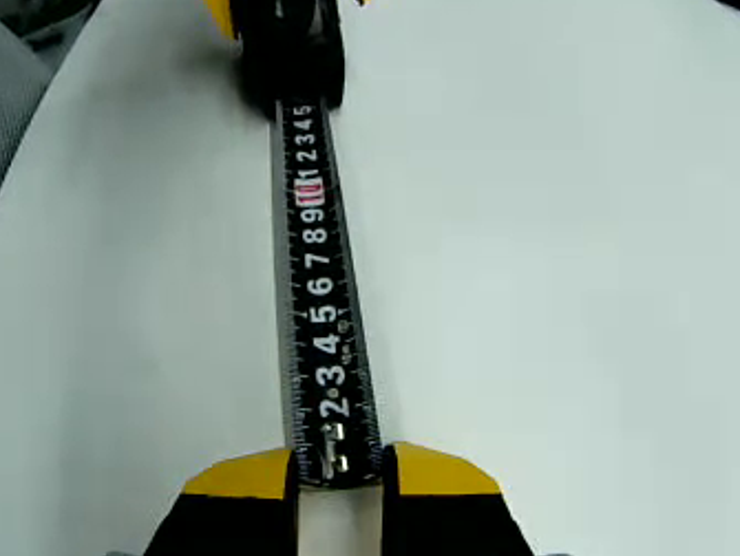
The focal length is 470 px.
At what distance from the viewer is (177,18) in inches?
10.79

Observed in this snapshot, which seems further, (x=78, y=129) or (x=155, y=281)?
(x=78, y=129)

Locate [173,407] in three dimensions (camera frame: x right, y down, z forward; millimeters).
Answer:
(-63, 44, 141)

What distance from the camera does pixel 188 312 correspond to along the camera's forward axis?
158mm

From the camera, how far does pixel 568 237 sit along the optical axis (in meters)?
0.166

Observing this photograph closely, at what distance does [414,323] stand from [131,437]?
10.2 centimetres

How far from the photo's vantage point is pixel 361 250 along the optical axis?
16.8cm

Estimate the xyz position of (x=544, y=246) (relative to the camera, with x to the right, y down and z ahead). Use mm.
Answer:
(65, -11, 165)

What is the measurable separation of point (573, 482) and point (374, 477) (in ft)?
0.201

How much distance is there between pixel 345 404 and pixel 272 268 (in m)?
0.061

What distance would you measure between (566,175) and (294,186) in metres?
0.112

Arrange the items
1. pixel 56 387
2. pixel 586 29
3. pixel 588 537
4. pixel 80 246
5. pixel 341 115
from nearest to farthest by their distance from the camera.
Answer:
1. pixel 588 537
2. pixel 56 387
3. pixel 80 246
4. pixel 341 115
5. pixel 586 29

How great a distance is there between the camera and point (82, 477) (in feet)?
0.417

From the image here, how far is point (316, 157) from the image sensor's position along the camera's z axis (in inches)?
7.03

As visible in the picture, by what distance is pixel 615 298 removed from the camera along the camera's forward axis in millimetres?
153

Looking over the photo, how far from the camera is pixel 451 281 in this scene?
0.525 feet

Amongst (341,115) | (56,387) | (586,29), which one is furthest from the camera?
(586,29)

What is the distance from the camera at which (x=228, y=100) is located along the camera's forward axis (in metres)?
0.218

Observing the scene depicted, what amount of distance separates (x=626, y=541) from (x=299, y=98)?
215 mm

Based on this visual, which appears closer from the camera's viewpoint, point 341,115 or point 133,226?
point 133,226

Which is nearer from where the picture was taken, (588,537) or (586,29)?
(588,537)

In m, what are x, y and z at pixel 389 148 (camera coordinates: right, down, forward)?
(0.009, -0.054, 0.192)

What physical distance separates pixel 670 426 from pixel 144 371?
0.588 feet
